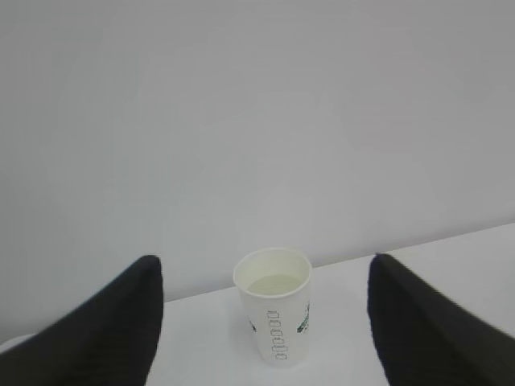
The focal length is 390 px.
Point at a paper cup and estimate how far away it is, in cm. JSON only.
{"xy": [270, 277], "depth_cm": 47.1}
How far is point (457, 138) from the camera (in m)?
0.577
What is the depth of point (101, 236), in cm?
54.9
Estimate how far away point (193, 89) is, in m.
0.475
